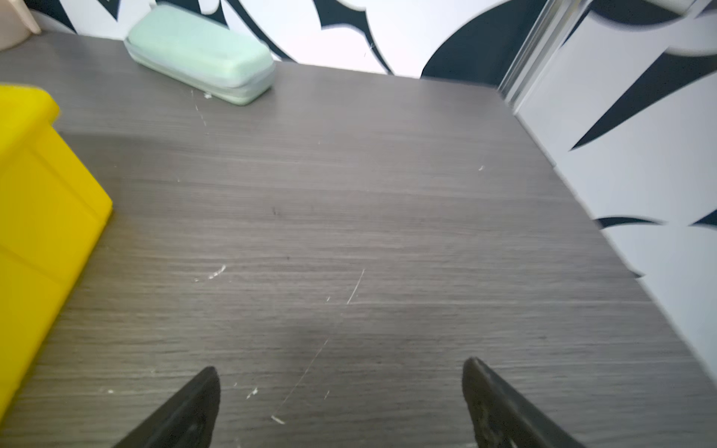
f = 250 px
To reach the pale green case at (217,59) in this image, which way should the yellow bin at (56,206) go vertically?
Up
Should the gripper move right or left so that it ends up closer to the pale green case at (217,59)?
Left
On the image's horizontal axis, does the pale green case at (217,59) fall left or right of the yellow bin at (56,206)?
Right
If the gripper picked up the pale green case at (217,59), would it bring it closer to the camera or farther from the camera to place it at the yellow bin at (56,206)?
Closer
